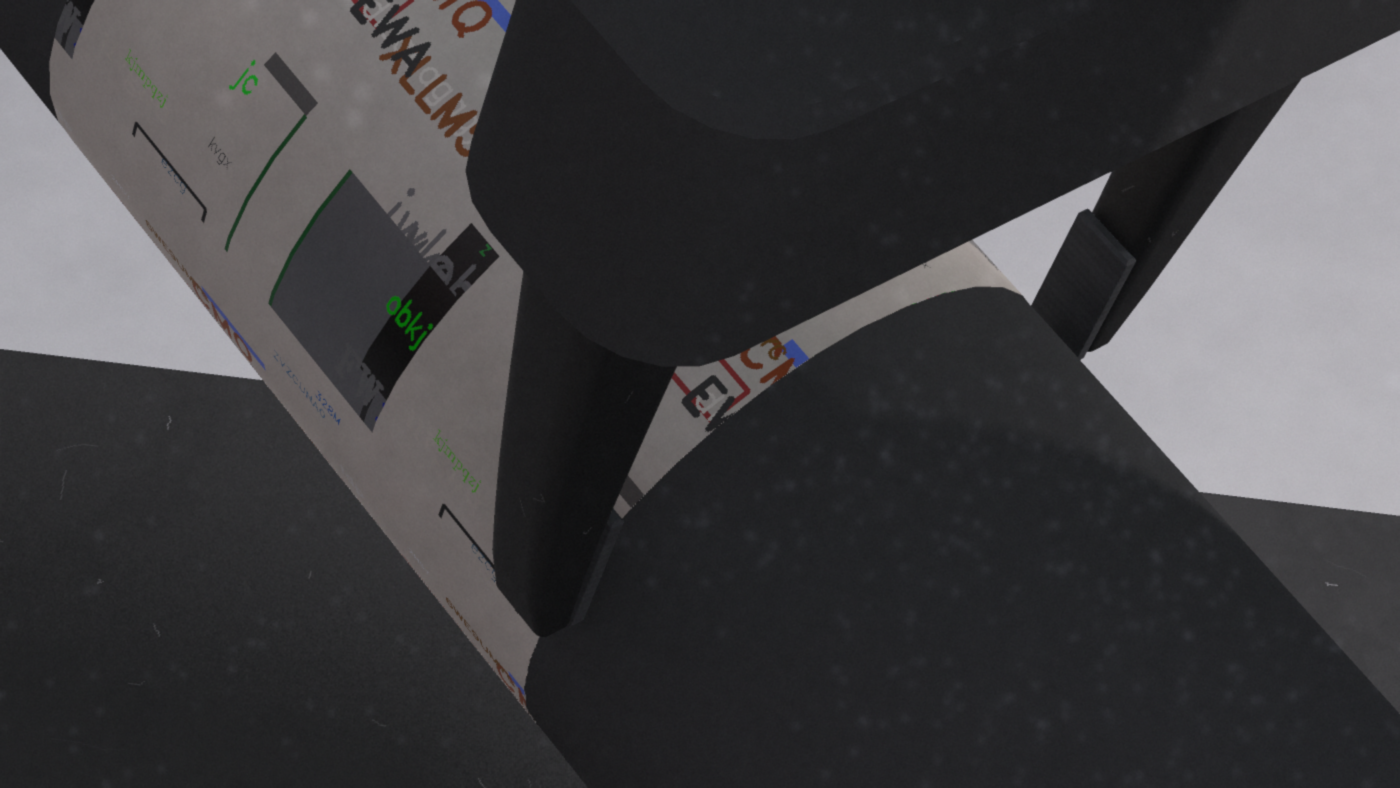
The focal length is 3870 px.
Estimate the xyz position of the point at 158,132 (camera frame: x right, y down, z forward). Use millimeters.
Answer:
(-74, -36, 531)

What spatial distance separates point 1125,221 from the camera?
52.2cm

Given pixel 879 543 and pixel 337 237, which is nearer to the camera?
pixel 879 543

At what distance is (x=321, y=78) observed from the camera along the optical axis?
514 mm

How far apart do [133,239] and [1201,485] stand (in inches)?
22.31

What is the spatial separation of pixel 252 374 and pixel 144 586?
1.098m

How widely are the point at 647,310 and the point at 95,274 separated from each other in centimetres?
162.2

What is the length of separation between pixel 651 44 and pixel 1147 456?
13.9 cm

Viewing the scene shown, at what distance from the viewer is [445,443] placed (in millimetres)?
505

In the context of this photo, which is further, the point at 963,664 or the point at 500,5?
the point at 500,5

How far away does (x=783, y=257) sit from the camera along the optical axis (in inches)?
15.89

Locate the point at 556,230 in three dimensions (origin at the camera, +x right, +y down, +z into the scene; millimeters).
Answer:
(-15, -17, 407)

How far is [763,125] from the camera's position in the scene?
384 mm

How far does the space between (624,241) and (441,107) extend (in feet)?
0.373

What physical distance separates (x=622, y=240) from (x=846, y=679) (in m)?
0.094

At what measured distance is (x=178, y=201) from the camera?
53.3cm

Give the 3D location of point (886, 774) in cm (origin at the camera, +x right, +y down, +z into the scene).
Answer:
(2.3, 4.6, 47.1)

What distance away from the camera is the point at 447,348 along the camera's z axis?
0.503 metres

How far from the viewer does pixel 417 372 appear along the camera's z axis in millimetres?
506

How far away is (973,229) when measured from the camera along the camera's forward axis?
43.2 centimetres
